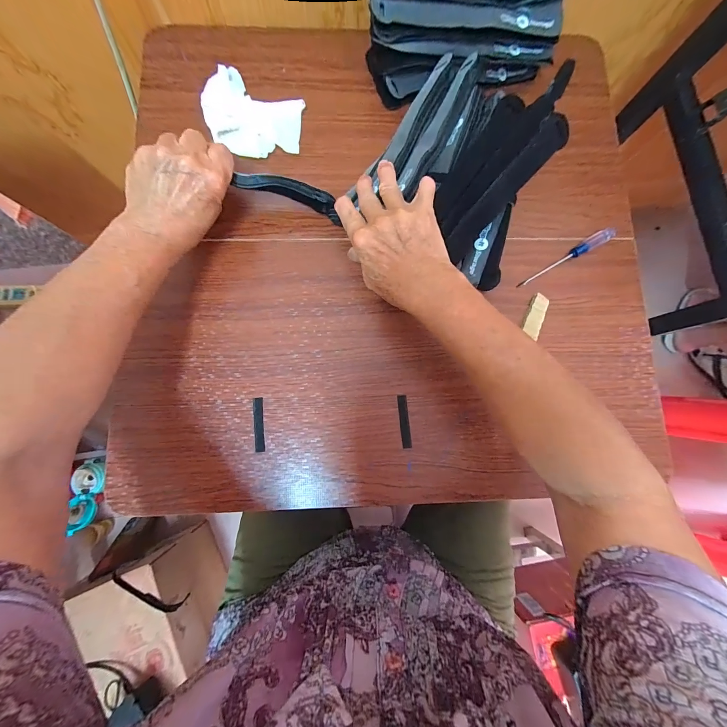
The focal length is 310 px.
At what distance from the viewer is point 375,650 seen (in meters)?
0.225

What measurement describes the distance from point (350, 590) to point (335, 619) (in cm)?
5.0

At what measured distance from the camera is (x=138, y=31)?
0.385 m

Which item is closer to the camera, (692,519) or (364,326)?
(364,326)

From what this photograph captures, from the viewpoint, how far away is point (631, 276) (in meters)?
0.358

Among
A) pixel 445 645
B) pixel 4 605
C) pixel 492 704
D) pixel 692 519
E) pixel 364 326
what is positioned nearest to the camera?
pixel 4 605

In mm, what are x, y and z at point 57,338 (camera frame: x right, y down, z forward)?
(-205, -17, 206)

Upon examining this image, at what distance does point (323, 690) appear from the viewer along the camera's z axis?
170 millimetres

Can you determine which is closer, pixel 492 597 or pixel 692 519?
pixel 492 597

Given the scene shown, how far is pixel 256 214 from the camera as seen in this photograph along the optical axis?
35.4 centimetres

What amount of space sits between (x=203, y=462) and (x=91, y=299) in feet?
0.566

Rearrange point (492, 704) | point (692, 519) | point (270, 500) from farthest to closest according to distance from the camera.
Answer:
point (692, 519) > point (270, 500) > point (492, 704)

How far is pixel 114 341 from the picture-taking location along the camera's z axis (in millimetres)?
229

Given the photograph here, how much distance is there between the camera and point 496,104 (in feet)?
1.025

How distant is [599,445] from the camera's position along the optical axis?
8.03 inches

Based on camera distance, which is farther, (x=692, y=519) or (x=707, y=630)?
(x=692, y=519)

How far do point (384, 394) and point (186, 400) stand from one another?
0.671ft

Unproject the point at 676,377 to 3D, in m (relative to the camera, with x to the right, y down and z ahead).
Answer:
(0.972, 0.044, 0.954)

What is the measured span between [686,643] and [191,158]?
1.473 feet

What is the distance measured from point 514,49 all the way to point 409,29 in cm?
12.2

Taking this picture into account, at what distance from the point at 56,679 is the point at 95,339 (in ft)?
0.609

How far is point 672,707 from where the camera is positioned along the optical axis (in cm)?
13.4

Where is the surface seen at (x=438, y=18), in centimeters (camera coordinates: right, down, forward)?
(8.1, -37.0, 33.0)
